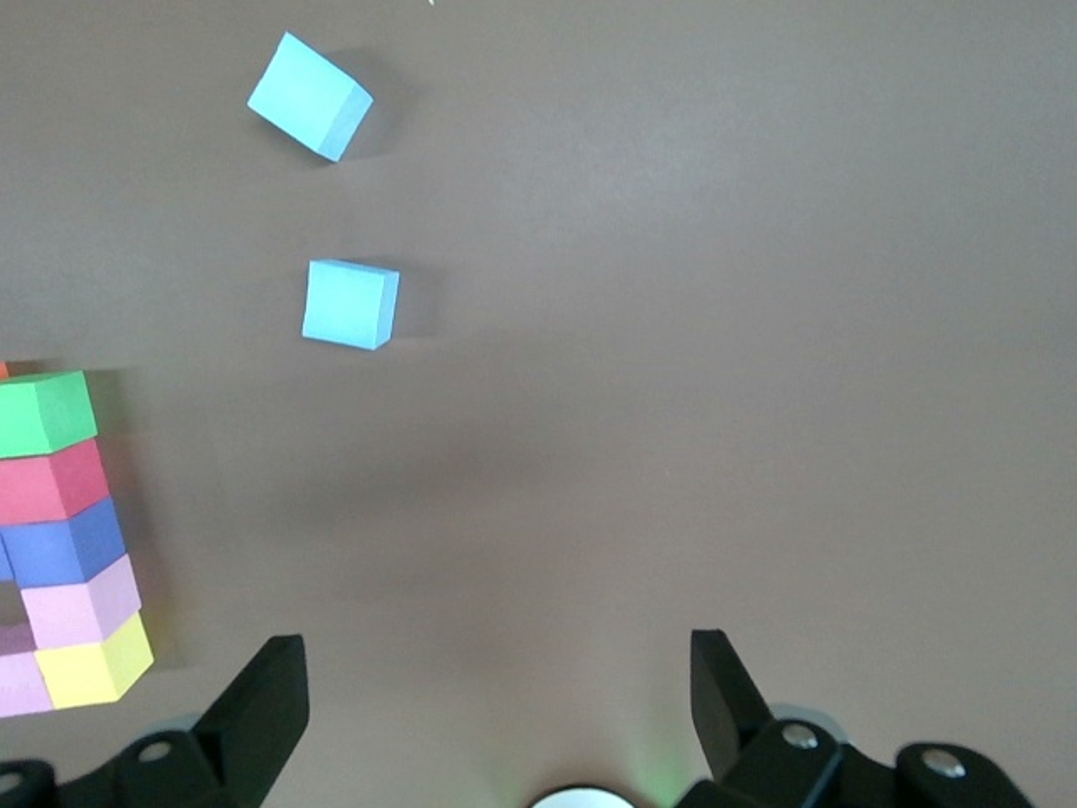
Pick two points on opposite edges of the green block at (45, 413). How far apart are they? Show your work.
True size ~ 6.8 cm
Edge pixels: (41, 373), (50, 454)
Size in the image = sqrt((50 - 41)**2 + (454 - 373)**2) = 81 px
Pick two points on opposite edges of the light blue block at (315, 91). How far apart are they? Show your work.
True size ~ 5.9 cm
Edge pixels: (288, 132), (333, 65)
Size in the image = sqrt((333 - 288)**2 + (132 - 65)**2) = 81 px
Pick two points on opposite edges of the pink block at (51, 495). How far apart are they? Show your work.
True size ~ 5.6 cm
Edge pixels: (43, 457), (57, 519)
Size in the image = sqrt((57 - 43)**2 + (519 - 457)**2) = 64 px
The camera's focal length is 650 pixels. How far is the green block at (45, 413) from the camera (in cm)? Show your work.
Depth = focal length * true size / size in the image = 650 * 6.8 / 81 = 54.6 cm
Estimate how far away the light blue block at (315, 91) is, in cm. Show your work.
Depth = focal length * true size / size in the image = 650 * 5.9 / 81 = 47.3 cm
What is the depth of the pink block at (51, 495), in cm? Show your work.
Depth = focal length * true size / size in the image = 650 * 5.6 / 64 = 56.9 cm
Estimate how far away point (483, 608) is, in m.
0.649
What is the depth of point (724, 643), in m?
0.147
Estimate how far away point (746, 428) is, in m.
0.608
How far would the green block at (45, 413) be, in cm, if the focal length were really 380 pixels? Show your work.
Depth = focal length * true size / size in the image = 380 * 6.8 / 81 = 31.9 cm
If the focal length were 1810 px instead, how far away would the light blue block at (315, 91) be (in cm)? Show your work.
Depth = focal length * true size / size in the image = 1810 * 5.9 / 81 = 131.8 cm
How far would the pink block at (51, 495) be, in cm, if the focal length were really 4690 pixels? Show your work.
Depth = focal length * true size / size in the image = 4690 * 5.6 / 64 = 410.4 cm
